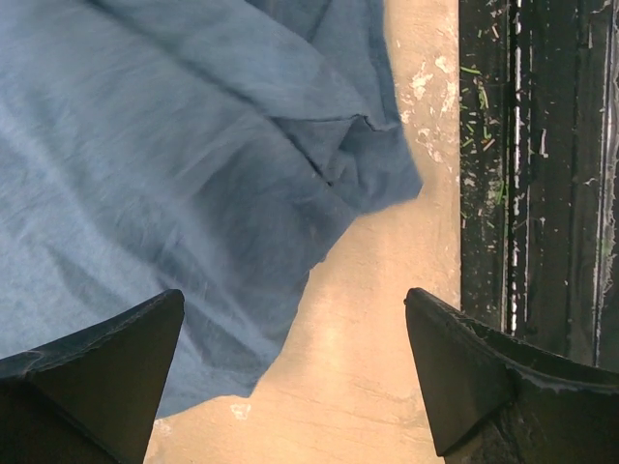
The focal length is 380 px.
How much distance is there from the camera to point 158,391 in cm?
12.4

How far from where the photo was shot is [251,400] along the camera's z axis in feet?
1.018

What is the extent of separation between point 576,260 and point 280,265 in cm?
22.0

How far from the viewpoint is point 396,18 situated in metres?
0.266

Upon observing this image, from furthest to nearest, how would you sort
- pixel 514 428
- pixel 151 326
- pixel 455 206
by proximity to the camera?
pixel 455 206 → pixel 151 326 → pixel 514 428

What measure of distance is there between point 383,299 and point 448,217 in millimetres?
79

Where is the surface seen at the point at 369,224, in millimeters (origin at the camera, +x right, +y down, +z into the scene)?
(42, -8, 287)

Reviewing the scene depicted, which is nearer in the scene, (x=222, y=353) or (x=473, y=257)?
(x=222, y=353)

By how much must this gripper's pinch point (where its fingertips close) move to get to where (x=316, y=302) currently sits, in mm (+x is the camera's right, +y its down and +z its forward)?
(10, 28, 148)

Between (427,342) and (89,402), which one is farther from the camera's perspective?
(427,342)

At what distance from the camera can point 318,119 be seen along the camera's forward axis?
9.79 inches

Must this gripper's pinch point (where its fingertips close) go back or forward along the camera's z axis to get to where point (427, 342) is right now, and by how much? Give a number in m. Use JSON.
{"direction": "back", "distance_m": 0.027}

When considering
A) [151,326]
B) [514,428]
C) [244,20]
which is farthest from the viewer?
[244,20]

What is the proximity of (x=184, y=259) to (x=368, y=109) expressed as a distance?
15.8 cm

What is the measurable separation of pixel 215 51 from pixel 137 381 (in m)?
0.214

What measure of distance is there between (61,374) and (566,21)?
1.109ft

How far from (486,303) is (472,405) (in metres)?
0.232

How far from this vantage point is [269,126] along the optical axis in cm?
24.6

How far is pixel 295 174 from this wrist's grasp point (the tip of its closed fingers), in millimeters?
123

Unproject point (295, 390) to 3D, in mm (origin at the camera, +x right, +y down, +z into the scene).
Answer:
(-15, 127, 307)

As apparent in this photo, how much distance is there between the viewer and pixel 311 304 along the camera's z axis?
0.974ft

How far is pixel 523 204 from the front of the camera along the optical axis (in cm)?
27.5

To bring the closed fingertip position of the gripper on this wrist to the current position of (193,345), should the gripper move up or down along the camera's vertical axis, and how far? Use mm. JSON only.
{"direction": "down", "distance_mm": 49}

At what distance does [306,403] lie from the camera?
1.012ft

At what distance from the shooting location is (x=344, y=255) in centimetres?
29.0

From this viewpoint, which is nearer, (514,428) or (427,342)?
(514,428)

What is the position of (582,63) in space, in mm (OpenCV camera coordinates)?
(187, -120, 259)
